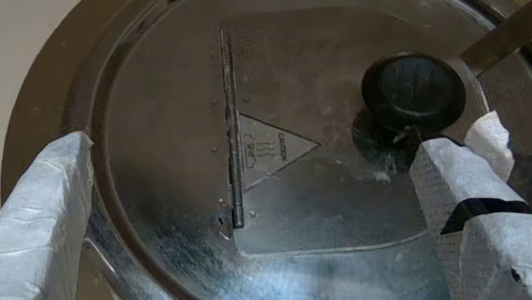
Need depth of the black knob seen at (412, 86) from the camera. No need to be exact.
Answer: Approximately 9 inches
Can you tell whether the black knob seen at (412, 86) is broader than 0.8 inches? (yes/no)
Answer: Yes
